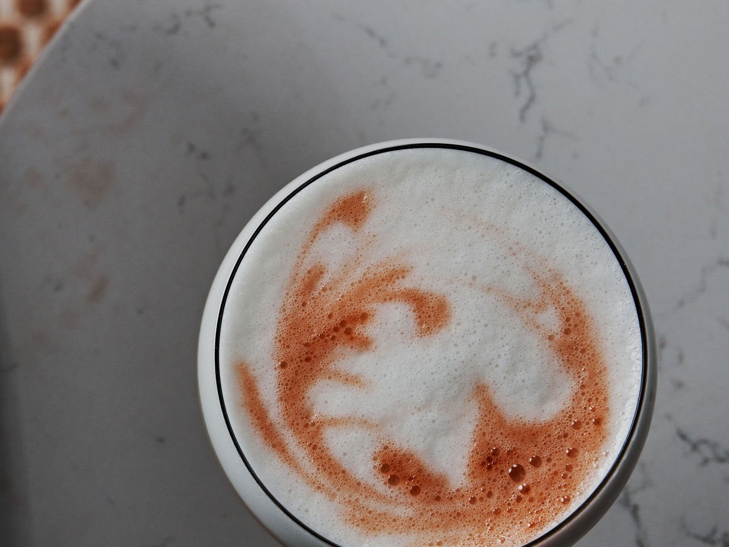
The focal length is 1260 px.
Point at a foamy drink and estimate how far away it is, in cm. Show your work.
Location: (429, 356)
Endpoints: (218, 321), (640, 390)
Size in the image = sqrt((640 - 218)**2 + (390 - 321)**2) = 428 px
Actual size ~ 8.3 cm
Depth = focal length * actual size / size in the image = 1260 * 8.3 / 428 = 24.4 cm
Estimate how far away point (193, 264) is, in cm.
30.1
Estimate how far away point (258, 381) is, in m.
0.25
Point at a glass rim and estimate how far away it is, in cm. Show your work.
Location: (643, 365)
Endpoints: (298, 178), (588, 527)
Size in the image = sqrt((588 - 298)**2 + (527 - 178)**2) = 454 px
Actual size ~ 8.6 cm
Depth = focal length * actual size / size in the image = 1260 * 8.6 / 454 = 23.9 cm
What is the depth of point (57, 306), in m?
0.30
